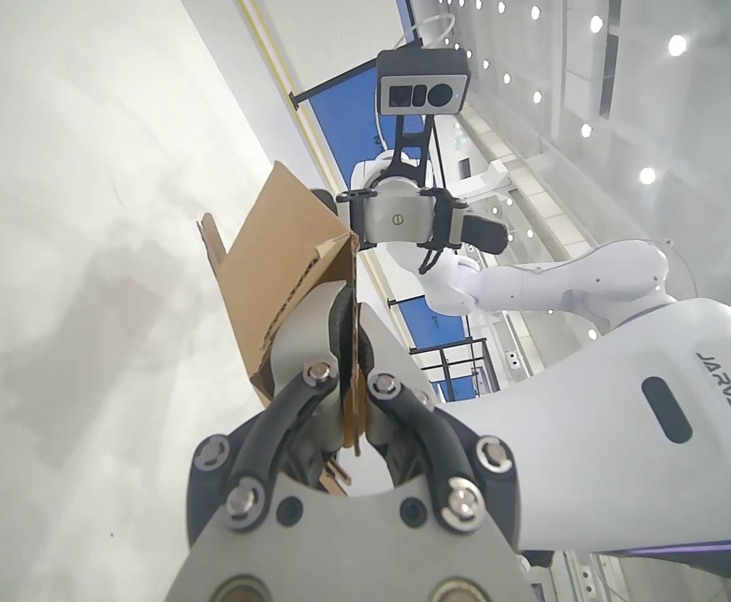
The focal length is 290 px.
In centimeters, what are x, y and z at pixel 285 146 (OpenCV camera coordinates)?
(-62.8, -121.9, 226.3)

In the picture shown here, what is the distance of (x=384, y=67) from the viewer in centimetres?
20.7

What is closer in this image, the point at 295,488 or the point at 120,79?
the point at 295,488

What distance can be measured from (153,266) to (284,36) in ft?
9.774

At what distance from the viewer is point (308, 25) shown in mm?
2226

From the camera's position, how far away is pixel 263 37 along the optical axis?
2250 mm

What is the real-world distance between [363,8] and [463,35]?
4459 mm

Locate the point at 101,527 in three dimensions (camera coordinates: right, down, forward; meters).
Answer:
(-0.178, 0.153, 0.169)

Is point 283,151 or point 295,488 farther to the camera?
point 283,151

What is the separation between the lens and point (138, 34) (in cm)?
29.3

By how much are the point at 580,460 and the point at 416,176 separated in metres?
0.361

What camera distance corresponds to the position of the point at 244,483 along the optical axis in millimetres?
58

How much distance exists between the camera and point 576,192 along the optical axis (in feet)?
15.492

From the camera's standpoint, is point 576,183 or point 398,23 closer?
point 398,23

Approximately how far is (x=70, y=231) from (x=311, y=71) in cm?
299.7

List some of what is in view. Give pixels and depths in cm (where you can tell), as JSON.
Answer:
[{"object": "carton", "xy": [274, 255]}, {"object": "bench", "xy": [73, 224], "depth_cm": 20.1}]

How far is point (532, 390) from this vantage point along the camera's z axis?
16.26 inches

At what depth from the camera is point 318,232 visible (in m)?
0.126
